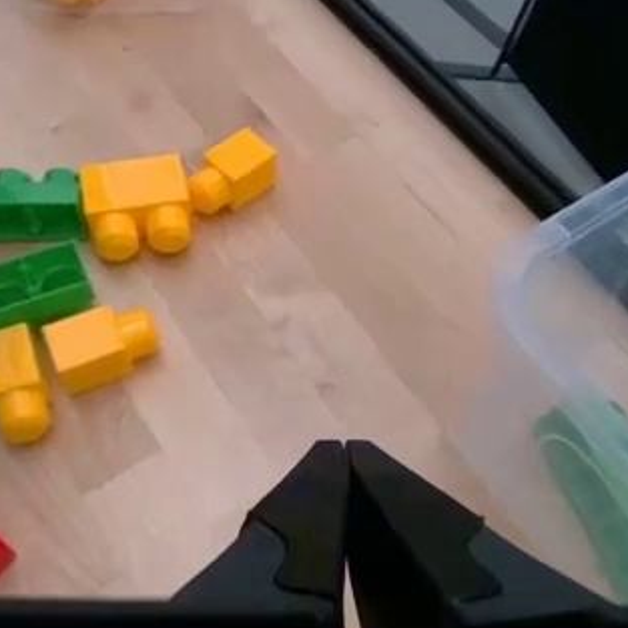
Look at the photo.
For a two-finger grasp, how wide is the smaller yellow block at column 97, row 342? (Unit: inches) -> Approximately 1.5 in.
